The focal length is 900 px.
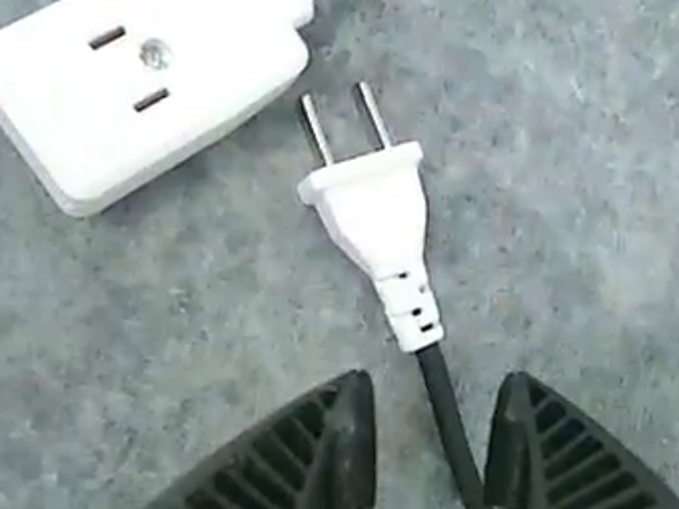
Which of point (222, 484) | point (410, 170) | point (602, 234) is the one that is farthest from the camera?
point (602, 234)

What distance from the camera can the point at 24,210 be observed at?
0.537 ft

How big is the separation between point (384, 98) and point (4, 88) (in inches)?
2.82

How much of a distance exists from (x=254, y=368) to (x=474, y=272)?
1.93 inches

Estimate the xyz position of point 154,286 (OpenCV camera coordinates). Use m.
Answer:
(-0.033, 0.006, 0.167)

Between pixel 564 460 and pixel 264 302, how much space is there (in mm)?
76

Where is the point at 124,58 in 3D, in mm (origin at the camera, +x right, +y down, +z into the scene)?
(-35, -32, 153)

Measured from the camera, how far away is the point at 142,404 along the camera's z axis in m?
0.164

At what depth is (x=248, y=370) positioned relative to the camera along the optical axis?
0.170 metres

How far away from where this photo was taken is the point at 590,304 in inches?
7.52

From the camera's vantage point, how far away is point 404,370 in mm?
178

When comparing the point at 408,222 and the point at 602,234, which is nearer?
the point at 408,222

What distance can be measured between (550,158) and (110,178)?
9.4 cm

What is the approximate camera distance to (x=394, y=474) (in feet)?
0.571

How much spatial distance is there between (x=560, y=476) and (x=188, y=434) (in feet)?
0.256

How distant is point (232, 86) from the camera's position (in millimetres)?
157

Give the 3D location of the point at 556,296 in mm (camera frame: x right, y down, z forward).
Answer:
(46, 9, 189)

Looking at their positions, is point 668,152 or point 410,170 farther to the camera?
point 668,152

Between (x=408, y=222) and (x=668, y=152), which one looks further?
(x=668, y=152)

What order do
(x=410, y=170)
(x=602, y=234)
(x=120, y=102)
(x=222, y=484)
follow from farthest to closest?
(x=602, y=234) → (x=410, y=170) → (x=120, y=102) → (x=222, y=484)

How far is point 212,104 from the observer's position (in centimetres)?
15.6

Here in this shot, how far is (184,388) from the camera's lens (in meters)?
0.166

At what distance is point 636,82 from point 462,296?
0.069 meters
